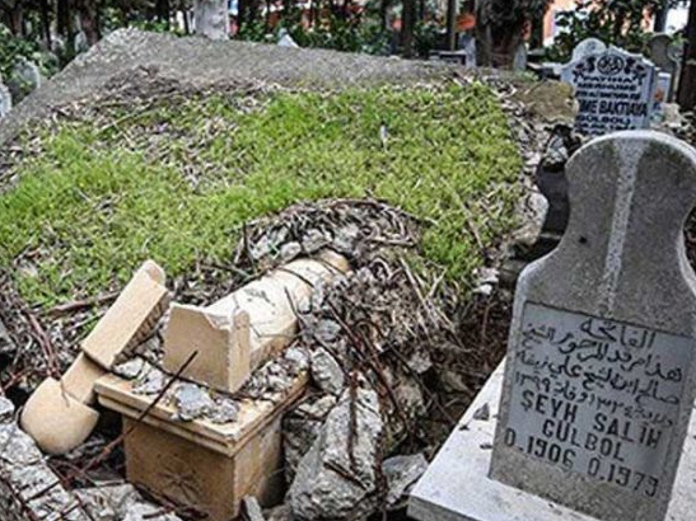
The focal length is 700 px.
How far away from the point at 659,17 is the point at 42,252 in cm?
2281

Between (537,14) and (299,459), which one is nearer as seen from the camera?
(299,459)

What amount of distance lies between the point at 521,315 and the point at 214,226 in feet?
7.60

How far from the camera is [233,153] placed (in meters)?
5.50

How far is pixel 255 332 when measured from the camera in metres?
3.04

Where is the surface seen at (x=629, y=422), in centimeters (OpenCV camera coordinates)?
(82, 49, 225)

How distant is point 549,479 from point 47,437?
206cm

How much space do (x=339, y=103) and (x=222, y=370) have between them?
4191mm

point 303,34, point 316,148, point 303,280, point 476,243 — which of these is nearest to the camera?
point 303,280

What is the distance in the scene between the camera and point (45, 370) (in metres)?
3.23

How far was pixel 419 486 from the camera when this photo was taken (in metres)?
2.38

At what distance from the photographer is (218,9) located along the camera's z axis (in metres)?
12.7

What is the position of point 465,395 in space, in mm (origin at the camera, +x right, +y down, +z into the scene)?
(642, 779, 4110)

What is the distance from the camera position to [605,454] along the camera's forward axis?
2289 millimetres

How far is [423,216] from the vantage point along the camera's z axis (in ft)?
14.8

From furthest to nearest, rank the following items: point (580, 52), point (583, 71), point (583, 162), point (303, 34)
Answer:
point (303, 34) → point (580, 52) → point (583, 71) → point (583, 162)

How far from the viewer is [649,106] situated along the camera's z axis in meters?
8.34

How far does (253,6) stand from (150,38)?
20650mm

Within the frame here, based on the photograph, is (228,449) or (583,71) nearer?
(228,449)

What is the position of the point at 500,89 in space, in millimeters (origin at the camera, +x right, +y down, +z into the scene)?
(1351, -1564, 7004)

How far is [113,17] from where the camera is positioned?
24184 millimetres

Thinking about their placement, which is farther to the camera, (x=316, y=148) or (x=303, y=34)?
(x=303, y=34)

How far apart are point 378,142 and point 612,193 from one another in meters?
3.81
